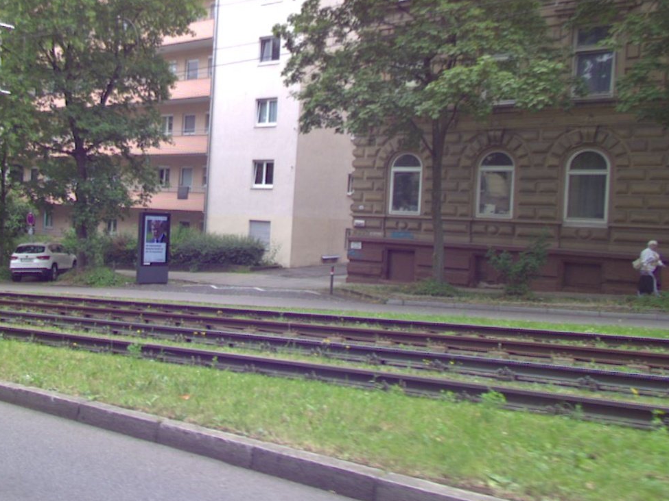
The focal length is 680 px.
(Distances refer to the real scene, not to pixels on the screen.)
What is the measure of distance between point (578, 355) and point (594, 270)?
1384 cm

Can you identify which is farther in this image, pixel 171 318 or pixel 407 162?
pixel 407 162

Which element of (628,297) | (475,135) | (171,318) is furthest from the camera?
(475,135)

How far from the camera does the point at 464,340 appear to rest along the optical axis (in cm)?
967

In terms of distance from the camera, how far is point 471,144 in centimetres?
2342

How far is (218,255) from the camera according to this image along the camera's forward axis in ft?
95.4

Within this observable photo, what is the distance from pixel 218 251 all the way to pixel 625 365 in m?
22.0

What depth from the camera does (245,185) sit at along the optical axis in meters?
31.5

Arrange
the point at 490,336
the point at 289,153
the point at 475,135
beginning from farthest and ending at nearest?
the point at 289,153, the point at 475,135, the point at 490,336

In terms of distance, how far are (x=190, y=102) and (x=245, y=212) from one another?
23.1 feet

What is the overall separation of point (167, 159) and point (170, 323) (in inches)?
1006

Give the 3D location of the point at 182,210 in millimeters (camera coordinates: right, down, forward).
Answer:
(-7574, -1900, 33361)

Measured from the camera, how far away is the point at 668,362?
28.4 ft

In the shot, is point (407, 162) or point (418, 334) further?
point (407, 162)

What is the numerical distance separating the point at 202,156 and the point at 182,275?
6.91 m

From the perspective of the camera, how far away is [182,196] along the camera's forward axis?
3332 cm

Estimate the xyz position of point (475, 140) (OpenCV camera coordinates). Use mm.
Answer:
(4412, -3490, 23318)

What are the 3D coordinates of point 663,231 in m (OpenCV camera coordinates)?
(8.84, -0.56, 20.97)

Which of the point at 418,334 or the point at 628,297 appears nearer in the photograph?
the point at 418,334

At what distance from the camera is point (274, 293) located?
22.5 m

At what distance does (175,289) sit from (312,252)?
9.12 m

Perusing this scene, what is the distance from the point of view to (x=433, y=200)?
24.0m

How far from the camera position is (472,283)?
2344cm
